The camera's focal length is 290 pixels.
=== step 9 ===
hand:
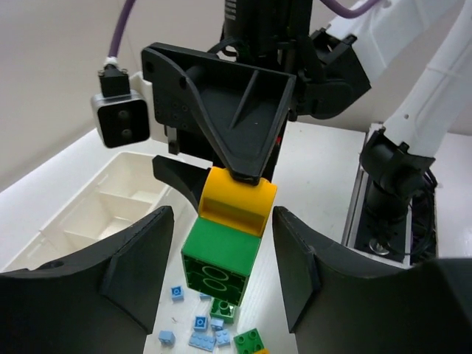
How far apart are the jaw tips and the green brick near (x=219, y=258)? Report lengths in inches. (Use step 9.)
1.3 inches

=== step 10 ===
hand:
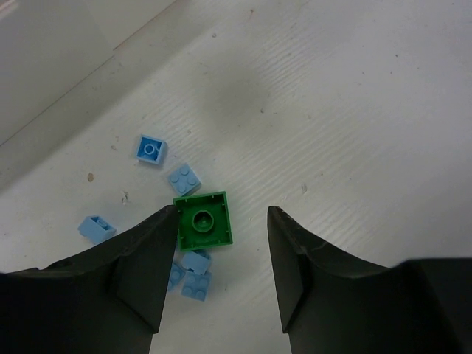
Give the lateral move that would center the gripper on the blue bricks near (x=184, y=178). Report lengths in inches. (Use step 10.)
1.1 inches left

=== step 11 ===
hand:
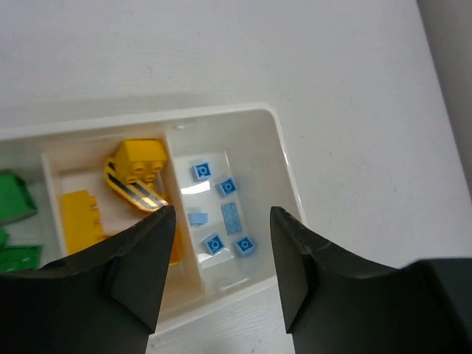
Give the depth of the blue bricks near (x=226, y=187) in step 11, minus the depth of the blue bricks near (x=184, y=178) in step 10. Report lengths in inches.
4.8 inches

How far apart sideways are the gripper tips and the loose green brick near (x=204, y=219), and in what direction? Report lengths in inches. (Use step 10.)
0.6 inches left

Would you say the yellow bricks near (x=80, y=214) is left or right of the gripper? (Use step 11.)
left

